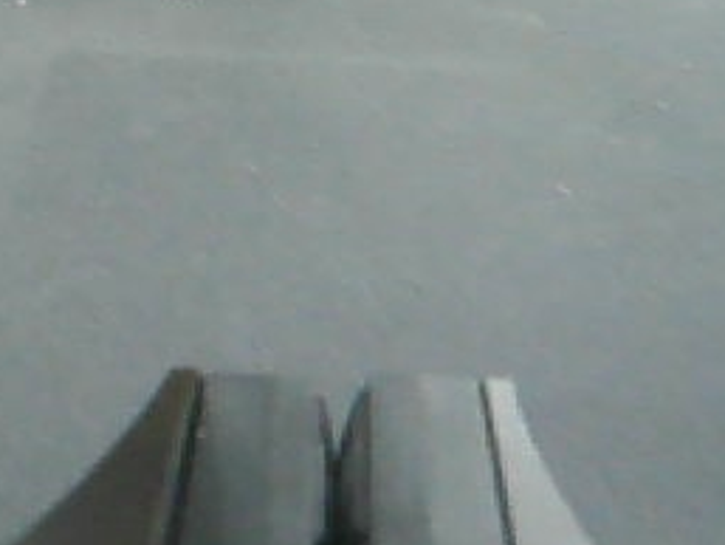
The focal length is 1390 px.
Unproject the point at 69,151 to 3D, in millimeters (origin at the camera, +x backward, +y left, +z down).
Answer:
(-524, 112, -46)

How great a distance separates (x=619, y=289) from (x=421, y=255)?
0.066 meters

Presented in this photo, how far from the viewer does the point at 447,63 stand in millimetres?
669

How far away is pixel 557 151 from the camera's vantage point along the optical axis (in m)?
0.574

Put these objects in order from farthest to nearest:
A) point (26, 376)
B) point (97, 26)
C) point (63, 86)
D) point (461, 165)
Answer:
point (97, 26)
point (63, 86)
point (461, 165)
point (26, 376)

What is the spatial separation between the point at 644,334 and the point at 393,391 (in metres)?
0.339

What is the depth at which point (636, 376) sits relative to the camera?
0.415 m

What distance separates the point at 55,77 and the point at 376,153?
0.491 feet

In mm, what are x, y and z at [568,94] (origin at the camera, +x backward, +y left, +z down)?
(-640, -95, -82)

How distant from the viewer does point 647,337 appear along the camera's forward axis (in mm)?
437

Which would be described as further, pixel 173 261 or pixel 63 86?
pixel 63 86

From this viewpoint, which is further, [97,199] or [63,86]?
[63,86]

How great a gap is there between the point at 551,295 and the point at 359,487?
0.364 meters

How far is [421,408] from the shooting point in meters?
0.109

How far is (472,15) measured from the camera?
74.6 centimetres

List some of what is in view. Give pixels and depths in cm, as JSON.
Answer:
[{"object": "mat", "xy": [342, 122], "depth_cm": 58.1}]

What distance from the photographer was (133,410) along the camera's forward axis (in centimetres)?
37.2

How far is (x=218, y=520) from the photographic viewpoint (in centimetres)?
9.6
